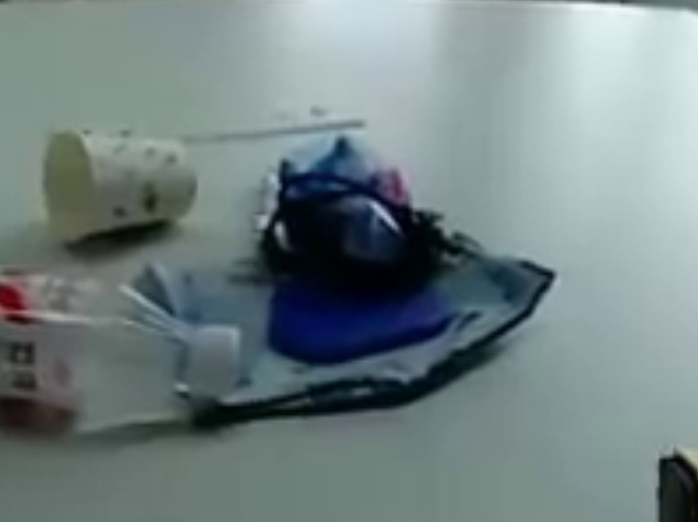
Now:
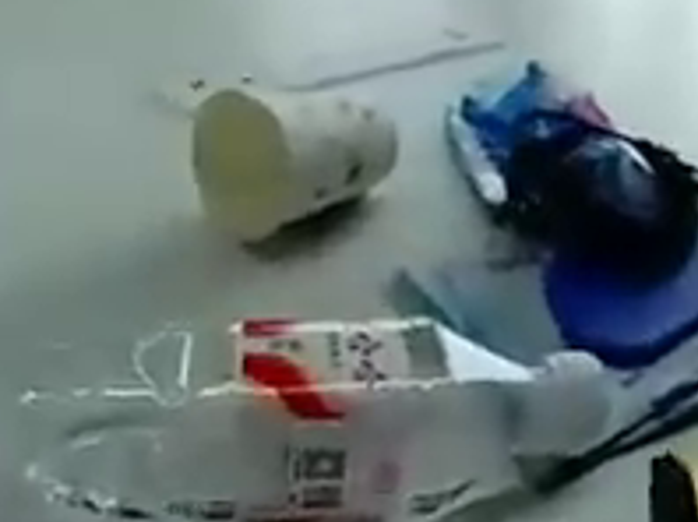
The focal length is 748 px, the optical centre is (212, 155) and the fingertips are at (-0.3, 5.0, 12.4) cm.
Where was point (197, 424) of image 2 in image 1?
out of view
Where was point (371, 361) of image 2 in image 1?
[67, 300]
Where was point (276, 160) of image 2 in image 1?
[85, 182]
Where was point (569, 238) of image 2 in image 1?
[310, 268]
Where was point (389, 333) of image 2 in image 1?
[91, 289]
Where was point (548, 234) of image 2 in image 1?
[292, 263]
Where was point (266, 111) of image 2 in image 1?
[81, 144]
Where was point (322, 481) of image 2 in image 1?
[21, 367]
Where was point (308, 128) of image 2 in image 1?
[115, 162]
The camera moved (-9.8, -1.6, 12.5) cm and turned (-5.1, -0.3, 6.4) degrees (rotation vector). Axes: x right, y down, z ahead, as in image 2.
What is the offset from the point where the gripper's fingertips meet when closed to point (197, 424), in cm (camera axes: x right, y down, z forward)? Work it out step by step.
In image 1: out of view, so can't triangulate
Estimated depth ~ 19.4 cm
Right of the camera ~ -0.4 cm
Down from the camera ~ 7.3 cm
From the fingertips = (right, down, depth) - fingertips = (-0.4, 7.3, 19.4) - (-0.3, 5.0, 12.4) = (-0.1, 2.3, 7.0) cm
Would closing now pinch that exact spot? no
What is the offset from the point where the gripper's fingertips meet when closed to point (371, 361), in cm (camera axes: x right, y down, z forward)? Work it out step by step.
In image 1: (67, 300)
Lens distortion: small
Corrected for the turn = (67, 300) rotated by (5.1, 0.3, -6.4) degrees = (86, 247)
Parallax in x = 86 - 371 = -285 px
Pixels from centre = 86 - 212 = -126 px
Depth = (focal length * move right - pixels from centre * move ahead) / parallax = (748 * (-9.8) - (-126) * 12.5) / (-285) = (-7330.4 - (-1575)) / (-285) = -5755.4 / (-285) = 20.2 cm
Right of the camera ~ 4.5 cm
Down from the camera ~ 5.8 cm
From the fingertips = (right, down, depth) - fingertips = (4.5, 5.8, 20.2) - (-0.3, 5.0, 12.4) = (4.8, 0.8, 7.8) cm
Would closing now pinch that exact spot? no
